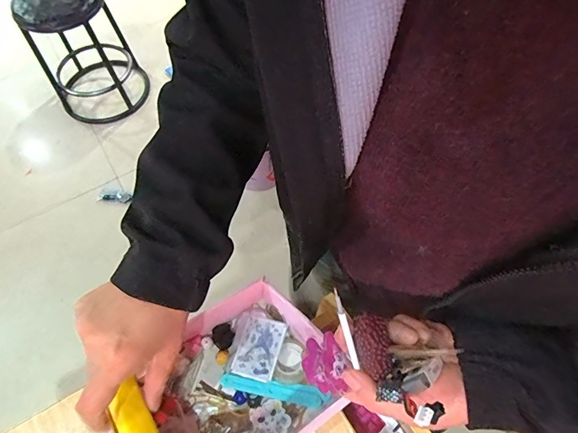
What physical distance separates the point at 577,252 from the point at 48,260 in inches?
58.73

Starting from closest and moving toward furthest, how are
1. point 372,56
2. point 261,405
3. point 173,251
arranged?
point 372,56 → point 173,251 → point 261,405

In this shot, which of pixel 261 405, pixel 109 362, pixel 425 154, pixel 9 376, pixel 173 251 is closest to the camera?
pixel 425 154

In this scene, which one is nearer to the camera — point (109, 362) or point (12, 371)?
point (109, 362)

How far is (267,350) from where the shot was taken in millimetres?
397

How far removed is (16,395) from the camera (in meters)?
1.23

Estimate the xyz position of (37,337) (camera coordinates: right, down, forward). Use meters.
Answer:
(-0.798, 0.385, 1.235)

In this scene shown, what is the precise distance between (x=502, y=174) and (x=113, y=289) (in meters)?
0.27

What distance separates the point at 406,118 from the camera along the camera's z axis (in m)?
0.18

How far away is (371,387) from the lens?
0.904 feet

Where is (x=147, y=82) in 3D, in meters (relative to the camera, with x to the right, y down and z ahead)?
(-0.646, -0.611, 1.756)

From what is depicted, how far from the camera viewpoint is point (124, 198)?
146.2 cm

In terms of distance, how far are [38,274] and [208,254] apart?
125.2 centimetres

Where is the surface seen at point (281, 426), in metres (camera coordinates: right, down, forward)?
(-0.007, 0.195, 0.368)

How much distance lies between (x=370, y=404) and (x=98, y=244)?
1.31 metres

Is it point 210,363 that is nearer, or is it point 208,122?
point 208,122

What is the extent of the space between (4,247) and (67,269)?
23.7 centimetres

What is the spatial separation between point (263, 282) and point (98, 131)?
147.6 cm

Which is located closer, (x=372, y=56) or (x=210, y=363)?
(x=372, y=56)

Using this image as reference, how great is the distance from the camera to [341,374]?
0.947ft

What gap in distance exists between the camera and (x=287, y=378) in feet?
1.27

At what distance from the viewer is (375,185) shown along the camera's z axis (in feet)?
0.70

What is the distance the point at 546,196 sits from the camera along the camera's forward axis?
16.3 centimetres
